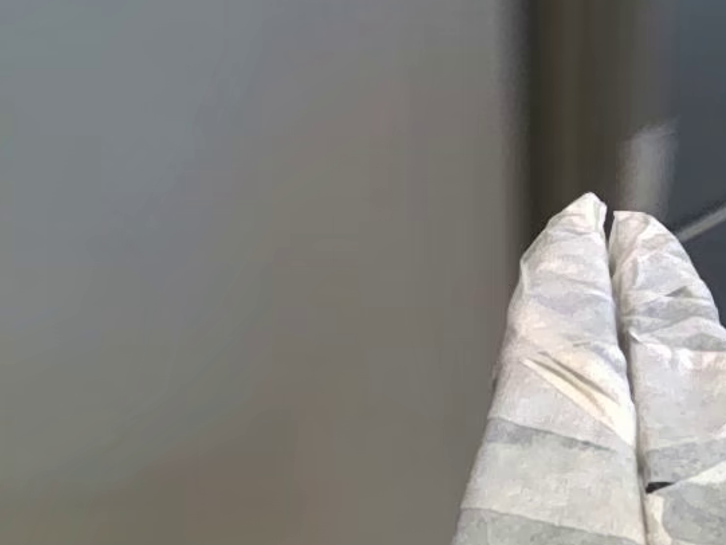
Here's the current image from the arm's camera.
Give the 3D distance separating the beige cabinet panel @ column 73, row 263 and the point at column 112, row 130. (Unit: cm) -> Best guess: 7.7 centimeters.
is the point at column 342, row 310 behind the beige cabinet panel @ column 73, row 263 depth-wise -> yes
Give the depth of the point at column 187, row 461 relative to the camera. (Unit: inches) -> Approximately 24.1 inches.
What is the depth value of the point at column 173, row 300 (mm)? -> Roughly 539 millimeters from the viewpoint.
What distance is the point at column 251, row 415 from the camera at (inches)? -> 24.4 inches, roughly.
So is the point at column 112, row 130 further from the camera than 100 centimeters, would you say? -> no
